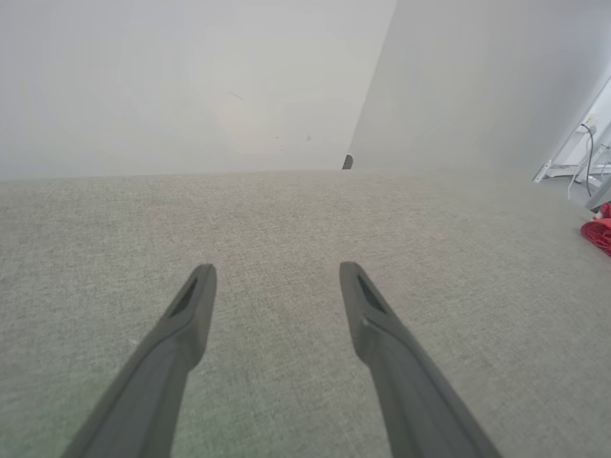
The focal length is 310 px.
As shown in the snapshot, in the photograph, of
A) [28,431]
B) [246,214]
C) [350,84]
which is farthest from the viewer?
[350,84]

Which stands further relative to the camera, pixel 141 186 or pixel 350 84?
pixel 350 84

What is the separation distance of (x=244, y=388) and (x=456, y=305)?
0.14m

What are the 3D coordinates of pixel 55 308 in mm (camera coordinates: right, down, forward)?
(-115, 37, 133)

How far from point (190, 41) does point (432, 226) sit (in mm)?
383

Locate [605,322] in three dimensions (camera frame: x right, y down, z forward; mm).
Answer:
(211, 66, 225)

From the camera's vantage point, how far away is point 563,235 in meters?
0.33

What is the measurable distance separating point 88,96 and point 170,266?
0.35 metres

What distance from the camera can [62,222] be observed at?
18.0 cm

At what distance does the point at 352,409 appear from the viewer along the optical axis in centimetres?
13.1

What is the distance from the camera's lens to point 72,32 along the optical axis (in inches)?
12.85

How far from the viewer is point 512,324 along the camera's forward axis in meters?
0.20

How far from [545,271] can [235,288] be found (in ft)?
0.81

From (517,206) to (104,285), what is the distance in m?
0.41

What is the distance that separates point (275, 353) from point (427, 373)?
3.50 inches

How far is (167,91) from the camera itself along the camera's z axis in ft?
1.37

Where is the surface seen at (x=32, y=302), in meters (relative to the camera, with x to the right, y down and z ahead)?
(-0.127, 0.035, 0.133)

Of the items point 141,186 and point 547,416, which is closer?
point 547,416

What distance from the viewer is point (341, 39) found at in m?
0.50

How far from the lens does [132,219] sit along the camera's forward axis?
0.643ft

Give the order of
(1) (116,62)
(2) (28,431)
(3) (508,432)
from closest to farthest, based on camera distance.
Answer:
(2) (28,431) → (3) (508,432) → (1) (116,62)

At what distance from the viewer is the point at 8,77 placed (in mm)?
320
